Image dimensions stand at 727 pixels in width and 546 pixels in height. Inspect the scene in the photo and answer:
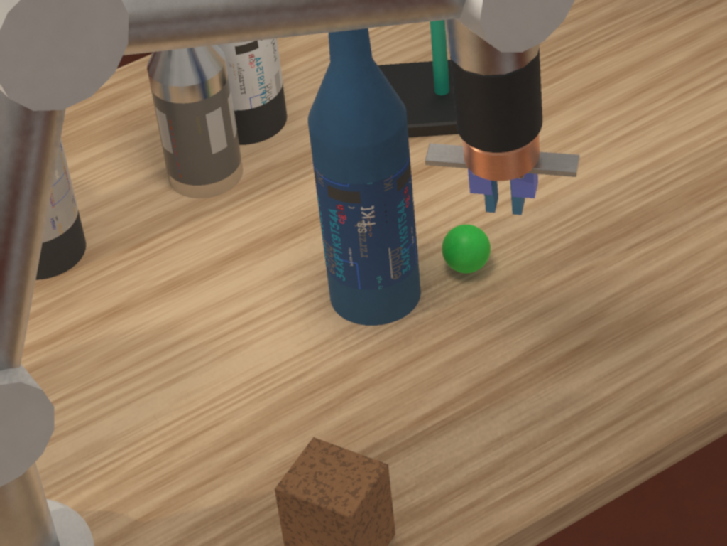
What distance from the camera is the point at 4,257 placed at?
44.57 inches

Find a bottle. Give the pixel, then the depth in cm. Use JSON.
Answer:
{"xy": [196, 120], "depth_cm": 160.1}

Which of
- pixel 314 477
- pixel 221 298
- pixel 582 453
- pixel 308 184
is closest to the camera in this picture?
pixel 314 477

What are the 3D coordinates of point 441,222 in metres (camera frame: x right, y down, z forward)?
(0.067, -0.044, 1.609)

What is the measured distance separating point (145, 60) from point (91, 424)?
487 millimetres

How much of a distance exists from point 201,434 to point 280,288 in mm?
171

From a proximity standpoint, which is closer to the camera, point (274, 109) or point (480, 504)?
point (480, 504)

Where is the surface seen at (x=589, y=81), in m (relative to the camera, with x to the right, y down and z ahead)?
(0.212, -0.179, 1.741)

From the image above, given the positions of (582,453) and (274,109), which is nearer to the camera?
(582,453)

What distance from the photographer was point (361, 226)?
57.00 inches

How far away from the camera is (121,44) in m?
1.08

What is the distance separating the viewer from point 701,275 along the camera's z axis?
153.3 cm

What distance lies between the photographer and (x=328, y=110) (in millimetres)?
1394

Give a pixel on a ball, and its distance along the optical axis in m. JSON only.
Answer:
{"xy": [466, 248], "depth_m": 1.529}

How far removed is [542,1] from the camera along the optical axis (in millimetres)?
1248

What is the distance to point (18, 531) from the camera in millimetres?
1267

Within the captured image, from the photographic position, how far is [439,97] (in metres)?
1.72

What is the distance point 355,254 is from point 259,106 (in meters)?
0.27

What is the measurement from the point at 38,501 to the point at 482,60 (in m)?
0.43
